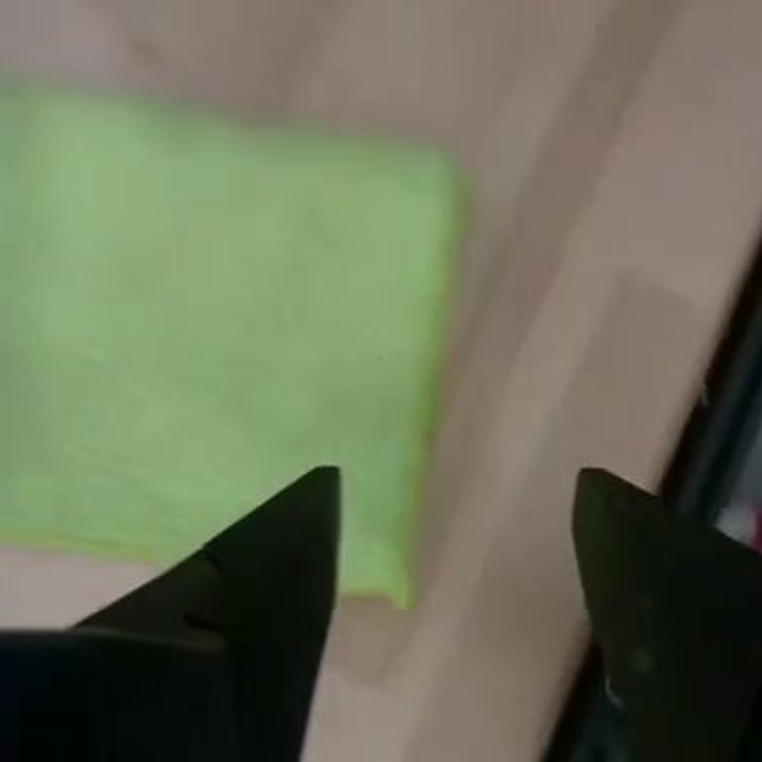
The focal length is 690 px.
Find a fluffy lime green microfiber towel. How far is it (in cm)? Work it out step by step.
Position in the image: (79, 297)
Endpoints: (30, 542), (93, 96)
Size in the image = sqrt((93 - 30)**2 + (542 - 96)**2) = 450 px
Actual size ~ 15.9 cm
Depth = focal length * actual size / size in the image = 690 * 15.9 / 450 = 24.4 cm
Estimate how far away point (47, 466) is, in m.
0.233
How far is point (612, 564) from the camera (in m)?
0.090
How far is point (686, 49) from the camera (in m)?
0.280
